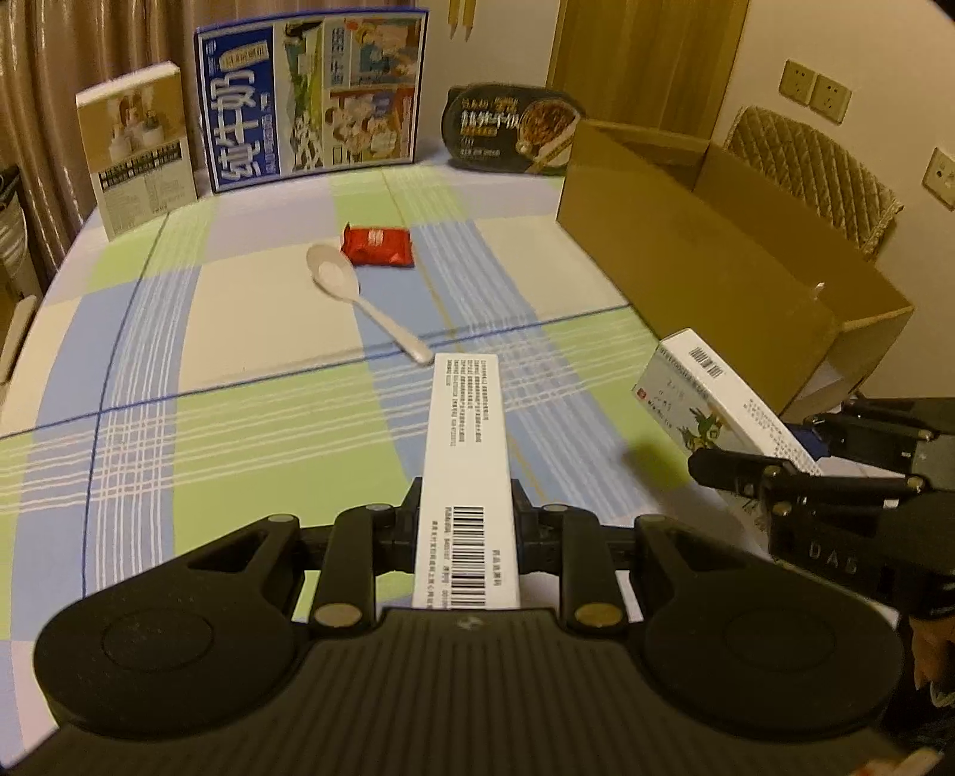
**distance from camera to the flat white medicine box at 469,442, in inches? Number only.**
4.8

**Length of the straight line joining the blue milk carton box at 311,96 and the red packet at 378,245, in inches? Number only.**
9.6

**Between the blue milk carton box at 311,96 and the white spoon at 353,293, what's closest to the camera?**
white spoon

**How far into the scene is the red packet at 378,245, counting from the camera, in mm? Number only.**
374

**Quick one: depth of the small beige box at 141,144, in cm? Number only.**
34.1

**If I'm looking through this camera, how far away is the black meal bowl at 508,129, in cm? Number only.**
52.0

